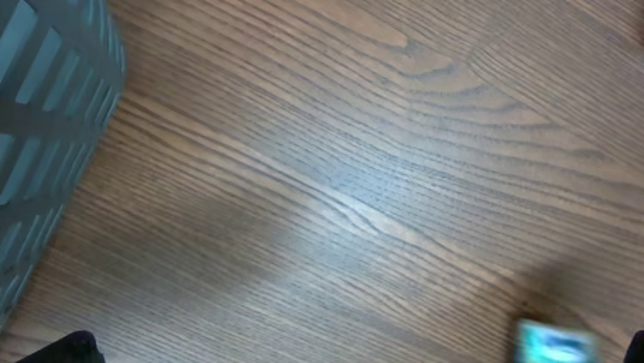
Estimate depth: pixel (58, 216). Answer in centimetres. About 28 centimetres.
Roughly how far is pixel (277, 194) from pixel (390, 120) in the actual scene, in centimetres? About 10 centimetres.
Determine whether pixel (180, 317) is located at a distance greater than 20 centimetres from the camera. Yes.
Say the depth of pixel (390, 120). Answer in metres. About 0.33 metres.
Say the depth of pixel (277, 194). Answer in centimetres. About 32 centimetres.
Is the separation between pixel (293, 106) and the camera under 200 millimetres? No.
